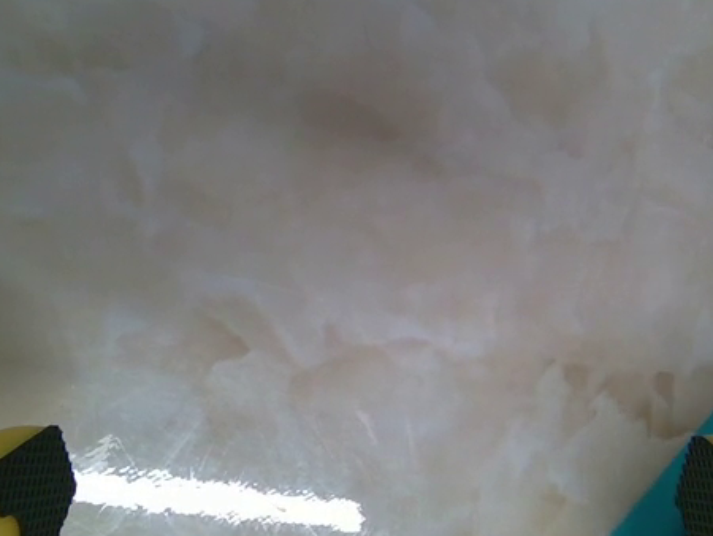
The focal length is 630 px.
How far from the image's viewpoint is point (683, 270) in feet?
0.570

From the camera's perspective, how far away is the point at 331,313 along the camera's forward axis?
0.428 feet

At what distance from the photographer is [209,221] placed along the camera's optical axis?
0.115 meters

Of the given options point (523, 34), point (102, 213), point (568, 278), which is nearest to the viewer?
point (102, 213)

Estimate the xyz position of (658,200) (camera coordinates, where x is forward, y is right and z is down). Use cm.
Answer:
(16.3, 8.1, -1.8)

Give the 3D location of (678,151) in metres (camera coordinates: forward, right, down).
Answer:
(0.162, 0.086, -0.031)

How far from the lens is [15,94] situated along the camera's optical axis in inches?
3.84

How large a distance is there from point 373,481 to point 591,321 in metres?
0.070

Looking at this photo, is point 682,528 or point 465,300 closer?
point 465,300

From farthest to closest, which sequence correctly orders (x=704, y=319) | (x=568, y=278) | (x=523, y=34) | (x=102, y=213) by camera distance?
(x=704, y=319) → (x=568, y=278) → (x=523, y=34) → (x=102, y=213)

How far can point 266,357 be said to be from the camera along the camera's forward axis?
0.416 ft

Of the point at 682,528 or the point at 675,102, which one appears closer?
the point at 675,102

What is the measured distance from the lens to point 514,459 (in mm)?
163

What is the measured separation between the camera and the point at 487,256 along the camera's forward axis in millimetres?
144

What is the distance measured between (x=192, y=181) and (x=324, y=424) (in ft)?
0.194

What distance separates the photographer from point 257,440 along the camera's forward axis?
131 millimetres

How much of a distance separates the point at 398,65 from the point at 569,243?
2.51 inches

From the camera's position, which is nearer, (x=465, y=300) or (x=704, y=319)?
(x=465, y=300)

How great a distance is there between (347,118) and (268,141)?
1.7 cm

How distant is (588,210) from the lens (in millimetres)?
153

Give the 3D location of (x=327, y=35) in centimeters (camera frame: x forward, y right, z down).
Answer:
(11.6, -0.6, -4.4)

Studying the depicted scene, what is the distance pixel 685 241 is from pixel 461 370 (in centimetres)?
7.7

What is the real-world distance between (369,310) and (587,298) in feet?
0.206
